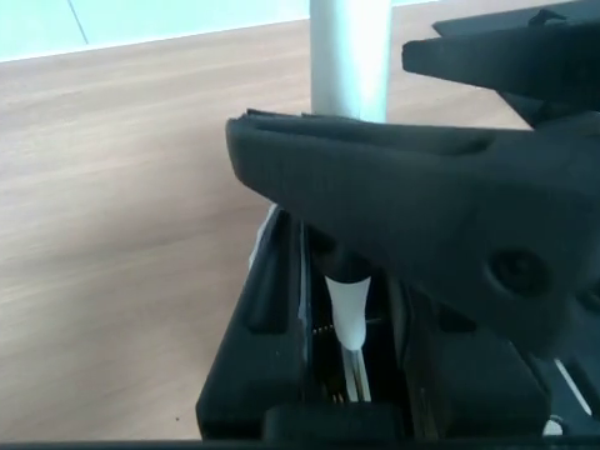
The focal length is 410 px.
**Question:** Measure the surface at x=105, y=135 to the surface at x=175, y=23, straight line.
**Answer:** 9in

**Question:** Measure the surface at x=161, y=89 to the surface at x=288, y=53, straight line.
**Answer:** 7in

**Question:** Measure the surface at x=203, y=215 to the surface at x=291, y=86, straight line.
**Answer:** 8in

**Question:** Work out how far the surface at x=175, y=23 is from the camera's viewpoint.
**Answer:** 22in

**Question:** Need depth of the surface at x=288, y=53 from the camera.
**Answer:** 21in

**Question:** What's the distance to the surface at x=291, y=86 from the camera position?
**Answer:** 20in

